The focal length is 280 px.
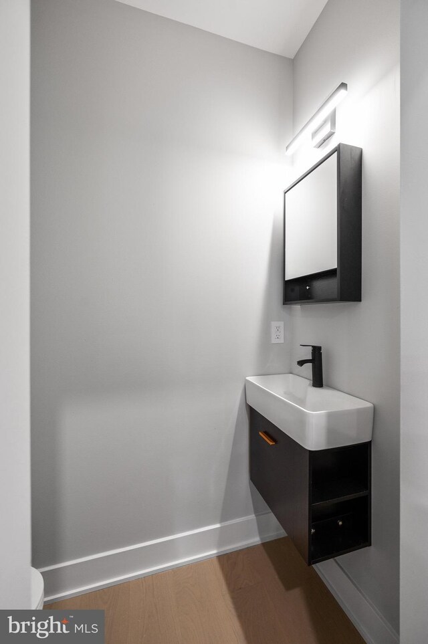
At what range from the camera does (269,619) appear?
1.10m

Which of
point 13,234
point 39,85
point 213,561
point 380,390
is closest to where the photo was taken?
point 13,234

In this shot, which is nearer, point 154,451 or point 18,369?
point 18,369

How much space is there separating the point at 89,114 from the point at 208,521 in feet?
6.56

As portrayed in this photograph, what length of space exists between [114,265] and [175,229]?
0.34 m

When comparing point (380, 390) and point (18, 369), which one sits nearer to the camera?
point (18, 369)

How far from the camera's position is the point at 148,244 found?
1.31m

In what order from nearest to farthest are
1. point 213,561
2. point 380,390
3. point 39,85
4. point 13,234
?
1. point 13,234
2. point 380,390
3. point 39,85
4. point 213,561

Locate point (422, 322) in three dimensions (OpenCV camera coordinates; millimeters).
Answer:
(506, 2, 680)

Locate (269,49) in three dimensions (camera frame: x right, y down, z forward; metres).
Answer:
(0.29, -1.44, 1.47)

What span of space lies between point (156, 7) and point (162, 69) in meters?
0.25

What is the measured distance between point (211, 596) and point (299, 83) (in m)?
2.48

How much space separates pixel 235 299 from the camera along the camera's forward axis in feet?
4.76

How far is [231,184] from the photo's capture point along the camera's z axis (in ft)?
4.69

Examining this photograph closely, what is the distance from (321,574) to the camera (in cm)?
129

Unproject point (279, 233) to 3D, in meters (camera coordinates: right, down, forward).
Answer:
(0.36, -0.49, 1.54)

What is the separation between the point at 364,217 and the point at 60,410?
147 cm

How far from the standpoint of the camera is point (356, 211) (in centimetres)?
108

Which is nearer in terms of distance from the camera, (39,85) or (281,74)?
(39,85)

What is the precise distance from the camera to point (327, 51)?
1250mm

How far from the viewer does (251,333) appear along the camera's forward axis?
1484mm

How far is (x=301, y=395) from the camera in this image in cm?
122

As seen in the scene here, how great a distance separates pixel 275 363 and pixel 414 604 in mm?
990
